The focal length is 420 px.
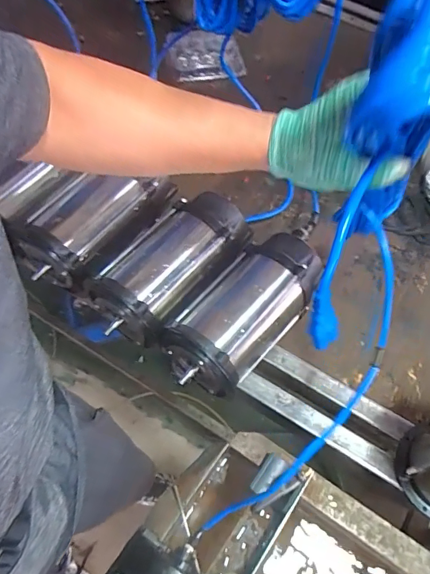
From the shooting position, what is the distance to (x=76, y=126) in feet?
1.355

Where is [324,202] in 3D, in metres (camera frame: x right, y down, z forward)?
(0.231, -0.167, 0.878)

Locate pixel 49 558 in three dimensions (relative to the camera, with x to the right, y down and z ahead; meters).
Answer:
(-0.178, 0.296, 0.431)

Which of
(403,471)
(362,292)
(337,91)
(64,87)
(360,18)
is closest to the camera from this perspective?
(337,91)

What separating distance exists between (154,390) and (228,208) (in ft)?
2.593

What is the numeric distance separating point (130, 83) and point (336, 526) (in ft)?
1.923

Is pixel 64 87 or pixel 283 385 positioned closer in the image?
pixel 64 87

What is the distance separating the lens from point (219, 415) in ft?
4.468

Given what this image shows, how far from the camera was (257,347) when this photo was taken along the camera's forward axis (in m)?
0.623

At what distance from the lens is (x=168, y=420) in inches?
53.48

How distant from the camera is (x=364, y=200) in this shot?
451 millimetres

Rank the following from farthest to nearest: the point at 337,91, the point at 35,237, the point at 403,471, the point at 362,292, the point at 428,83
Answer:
the point at 362,292, the point at 35,237, the point at 403,471, the point at 337,91, the point at 428,83

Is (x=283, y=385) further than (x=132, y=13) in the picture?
No

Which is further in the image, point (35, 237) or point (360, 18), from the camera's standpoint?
point (360, 18)

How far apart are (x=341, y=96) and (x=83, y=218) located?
43.8cm

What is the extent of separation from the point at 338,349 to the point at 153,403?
0.860m

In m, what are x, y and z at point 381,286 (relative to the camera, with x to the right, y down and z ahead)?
(0.304, 0.004, 0.740)

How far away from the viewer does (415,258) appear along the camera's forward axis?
76.1 cm

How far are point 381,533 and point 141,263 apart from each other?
19.83 inches

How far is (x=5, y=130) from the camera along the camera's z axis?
344mm

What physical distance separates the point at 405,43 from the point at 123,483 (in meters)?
0.625

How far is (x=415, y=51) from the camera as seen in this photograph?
0.766ft

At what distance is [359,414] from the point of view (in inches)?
23.84
